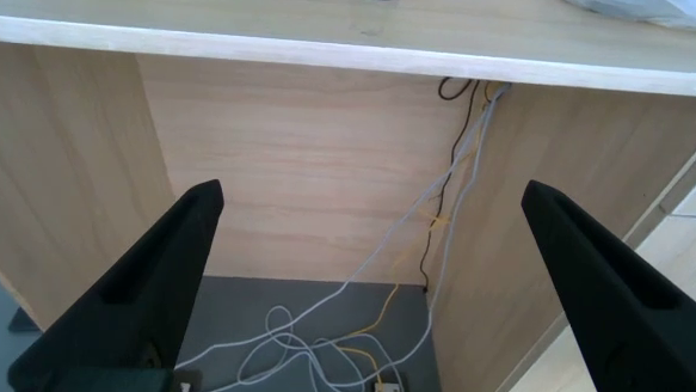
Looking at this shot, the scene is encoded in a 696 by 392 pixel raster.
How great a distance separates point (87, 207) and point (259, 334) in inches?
24.48

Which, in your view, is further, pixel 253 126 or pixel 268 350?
pixel 268 350

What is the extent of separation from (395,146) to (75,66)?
0.62 m

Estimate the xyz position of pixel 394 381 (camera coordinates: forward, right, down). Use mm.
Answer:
(1064, 125, 499)

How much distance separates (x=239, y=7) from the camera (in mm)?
334

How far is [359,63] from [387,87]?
56.8cm

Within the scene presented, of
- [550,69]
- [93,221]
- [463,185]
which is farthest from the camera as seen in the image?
[463,185]

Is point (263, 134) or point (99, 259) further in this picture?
point (263, 134)

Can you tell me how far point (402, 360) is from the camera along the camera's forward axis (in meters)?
1.10

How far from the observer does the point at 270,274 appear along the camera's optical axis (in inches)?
48.62

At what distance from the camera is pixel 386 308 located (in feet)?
3.92

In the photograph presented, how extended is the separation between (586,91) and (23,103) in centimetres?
74.0

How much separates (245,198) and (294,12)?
74.2 cm

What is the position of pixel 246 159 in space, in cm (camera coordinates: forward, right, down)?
(94.4, -23.7, -8.3)

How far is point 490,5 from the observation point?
1.345ft

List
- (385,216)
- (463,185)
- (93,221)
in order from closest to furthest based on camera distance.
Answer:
1. (93,221)
2. (463,185)
3. (385,216)

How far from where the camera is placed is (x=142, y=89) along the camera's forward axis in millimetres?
813

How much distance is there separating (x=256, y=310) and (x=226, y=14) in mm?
988

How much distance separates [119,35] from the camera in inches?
10.91

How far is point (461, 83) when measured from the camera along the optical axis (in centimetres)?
84.3

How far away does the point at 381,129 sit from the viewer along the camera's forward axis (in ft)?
2.96

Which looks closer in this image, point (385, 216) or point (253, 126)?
point (253, 126)

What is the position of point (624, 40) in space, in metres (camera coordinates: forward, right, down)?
(0.354, 0.240, -0.135)
